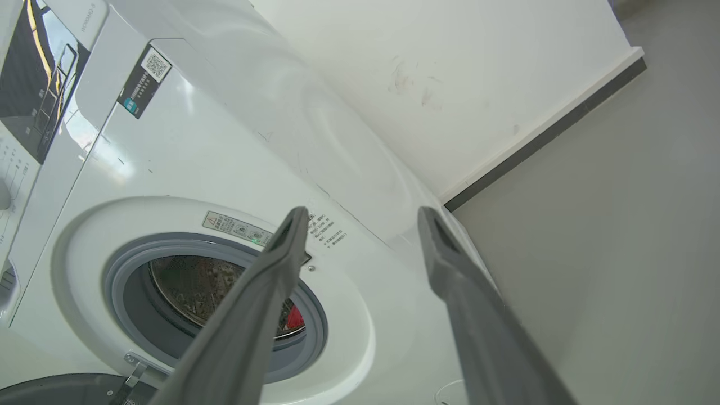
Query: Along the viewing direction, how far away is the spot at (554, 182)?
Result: 75.3cm
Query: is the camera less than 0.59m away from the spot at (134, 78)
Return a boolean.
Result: true
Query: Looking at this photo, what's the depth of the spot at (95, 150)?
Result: 27.5cm
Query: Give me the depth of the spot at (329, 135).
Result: 43.3cm
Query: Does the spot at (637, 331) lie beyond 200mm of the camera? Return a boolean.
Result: true
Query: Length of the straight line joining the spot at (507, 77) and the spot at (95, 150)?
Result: 90.7cm
